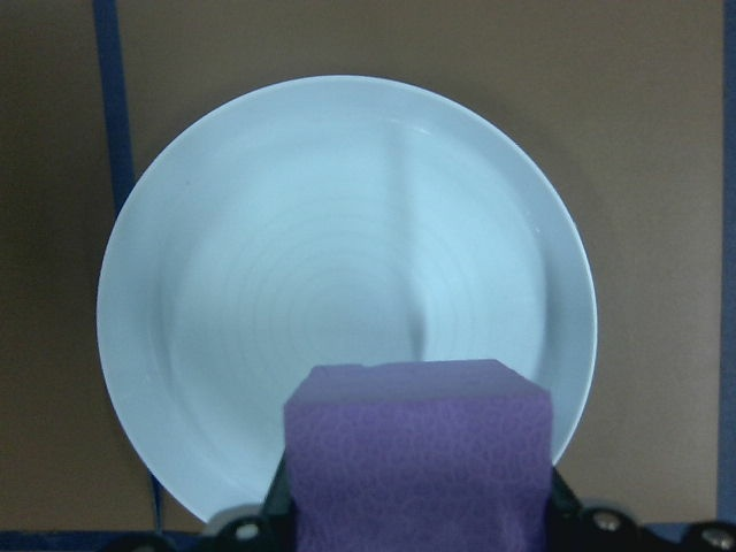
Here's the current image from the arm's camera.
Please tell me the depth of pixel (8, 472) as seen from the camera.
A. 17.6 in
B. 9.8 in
B. 9.8 in
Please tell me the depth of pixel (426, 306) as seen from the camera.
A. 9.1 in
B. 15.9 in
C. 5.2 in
A. 9.1 in
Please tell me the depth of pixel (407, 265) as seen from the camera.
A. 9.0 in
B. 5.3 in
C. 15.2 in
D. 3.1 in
A. 9.0 in
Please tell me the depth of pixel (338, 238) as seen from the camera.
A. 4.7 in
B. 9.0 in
B. 9.0 in
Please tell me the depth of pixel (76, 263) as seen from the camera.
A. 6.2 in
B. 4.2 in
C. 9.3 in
C. 9.3 in
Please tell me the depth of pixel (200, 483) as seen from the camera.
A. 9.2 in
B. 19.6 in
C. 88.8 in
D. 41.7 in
A. 9.2 in
